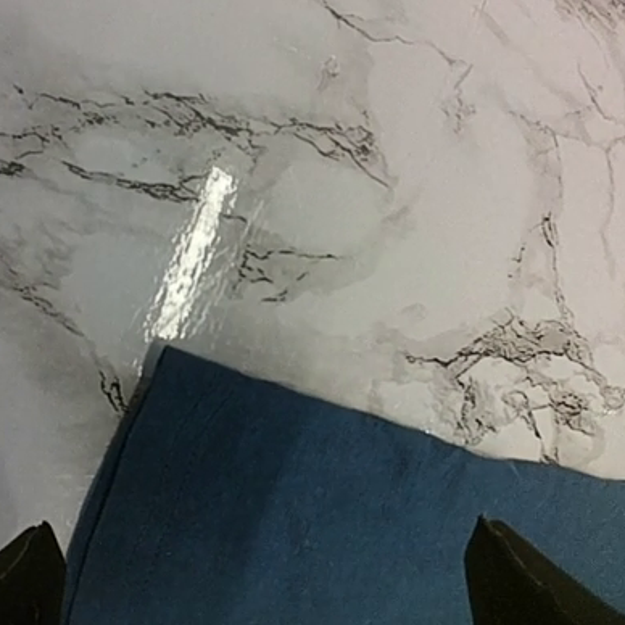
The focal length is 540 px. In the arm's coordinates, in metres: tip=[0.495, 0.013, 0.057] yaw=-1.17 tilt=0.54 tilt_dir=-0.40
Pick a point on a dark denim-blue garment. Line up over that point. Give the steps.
Dark denim-blue garment: pixel (261, 517)
Going straight down, the gripper lands at: (192, 467)
Error right in the image ≈ 0.020 m
Error up in the image ≈ -0.020 m
Image right, in the arm's axes = (cos(yaw), sin(yaw)) = (cos(-1.17), sin(-1.17)) = (0.390, -0.921)
Image up, in the arm's axes = (-sin(yaw), cos(yaw)) = (0.921, 0.390)
Move = error right × image right + error up × image up = 0.020 × (0.390, -0.921) + (-0.020) × (0.921, 0.390) = (-0.011, -0.026) m
New position = tip + move = (0.495, 0.013) + (-0.011, -0.026) = (0.484, -0.013) m
Distance to move = √((-0.011)² + (-0.026)²) = 0.028 m
Lined up already (within 0.02 m)? 0.028 ≥ 0.02, so no
